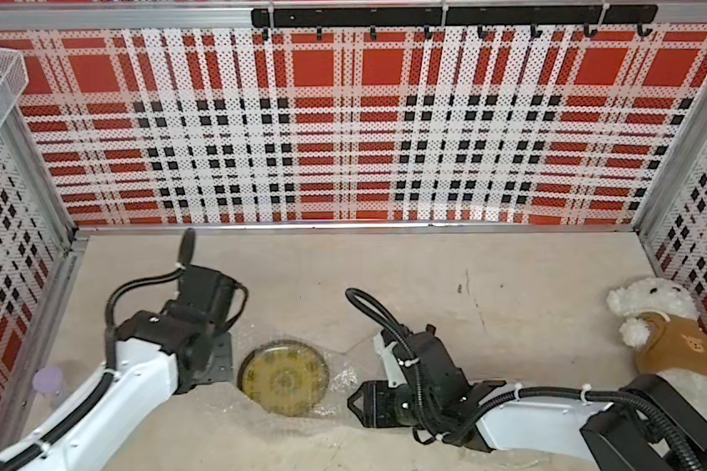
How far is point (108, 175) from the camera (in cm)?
117.4
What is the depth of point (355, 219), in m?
1.301
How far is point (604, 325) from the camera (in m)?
1.084
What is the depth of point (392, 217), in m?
1.279
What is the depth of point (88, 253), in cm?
120.8
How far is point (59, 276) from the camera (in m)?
1.216
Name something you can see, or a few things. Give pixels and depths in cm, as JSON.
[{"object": "white teddy bear brown shirt", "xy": [659, 318], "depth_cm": 97.8}]
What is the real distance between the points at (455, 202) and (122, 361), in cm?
87.2
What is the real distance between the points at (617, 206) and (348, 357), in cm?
65.7
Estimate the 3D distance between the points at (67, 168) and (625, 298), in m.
1.043
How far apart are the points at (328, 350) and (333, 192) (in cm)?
36.9
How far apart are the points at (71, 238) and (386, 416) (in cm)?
78.4
